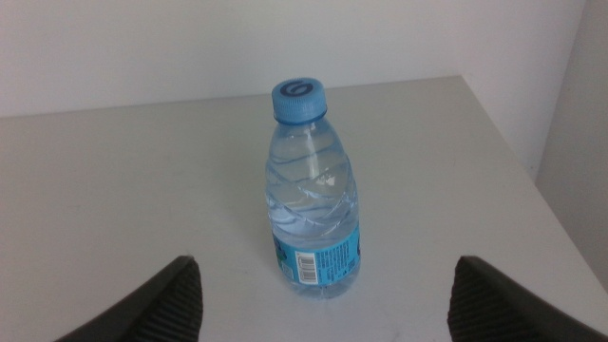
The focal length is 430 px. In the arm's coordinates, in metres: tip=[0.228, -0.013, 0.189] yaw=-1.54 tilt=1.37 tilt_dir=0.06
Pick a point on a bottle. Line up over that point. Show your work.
Bottle: pixel (312, 190)
Spot straight below the gripper: below the image
Gap right in the image ≈ -0.007 m
Gap up in the image ≈ 0.134 m
Image right, in the arm's axes = (cos(yaw), sin(yaw)) = (cos(-1.54), sin(-1.54)) = (0.031, -1.000)
Image up, in the arm's axes = (-sin(yaw), cos(yaw)) = (1.000, 0.031)
Move = gap right * image right + gap up * image up = -0.007 * (0.031, -1.000) + 0.134 * (1.000, 0.031) = (0.134, 0.011) m
Target = tip + move = (0.228, -0.013) + (0.134, 0.011) = (0.362, -0.002) m
Length of the move = sqrt(0.134^2 + 0.011^2) = 0.134 m
Already lined up (within 0.02 m)? 0.134 >= 0.02, so no
